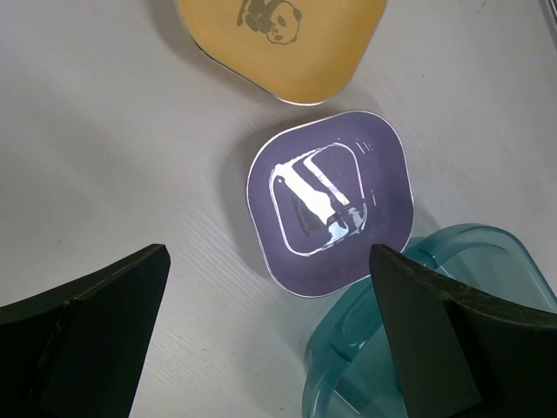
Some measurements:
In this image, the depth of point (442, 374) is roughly 8.5 centimetres.
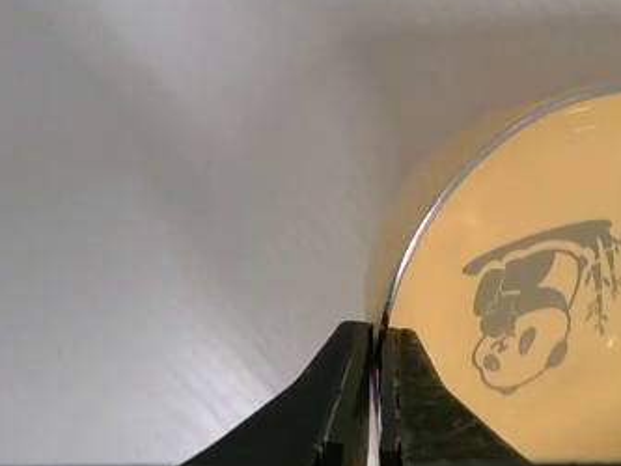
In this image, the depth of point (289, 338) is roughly 22.9 centimetres.
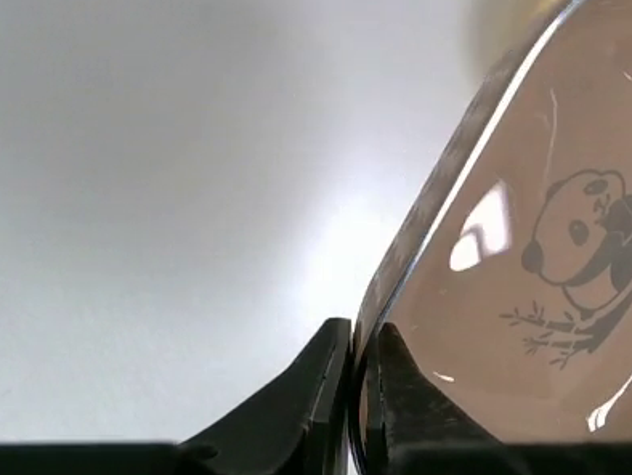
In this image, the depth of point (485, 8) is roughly 34.0 centimetres.
